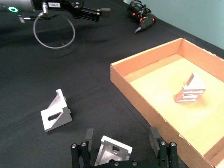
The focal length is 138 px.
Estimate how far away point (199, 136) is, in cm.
20.0
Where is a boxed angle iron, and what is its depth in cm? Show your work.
Pixel: (190, 90)
Opposite edges: (184, 102), (200, 78)
Apparent size = √((200 - 184)² + (102 - 78)²) = 29 px
Real size ≈ 4.7 cm
Distance from the camera = focal length · real size / apparent size = 138 · 4.7 / 29 = 22.4 cm
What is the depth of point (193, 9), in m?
0.636
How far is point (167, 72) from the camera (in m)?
0.295
